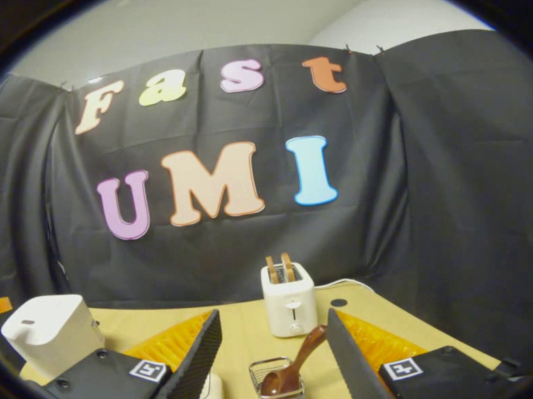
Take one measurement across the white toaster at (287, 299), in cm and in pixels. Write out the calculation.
True span ≈ 12.3 cm
Opposite edges: (264, 303), (314, 296)
Apparent span = √((314 - 264)² + (303 - 296)²) = 50 px
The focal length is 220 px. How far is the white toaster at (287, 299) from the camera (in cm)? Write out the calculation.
Depth = focal length × true span / apparent span = 220 × 12.3 / 50 = 54.1 cm
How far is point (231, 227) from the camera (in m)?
0.872
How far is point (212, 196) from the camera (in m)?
0.844
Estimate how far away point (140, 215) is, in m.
0.802
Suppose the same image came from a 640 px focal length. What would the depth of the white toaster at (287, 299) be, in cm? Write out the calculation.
Depth = focal length × true span / apparent span = 640 × 12.3 / 50 = 157.4 cm
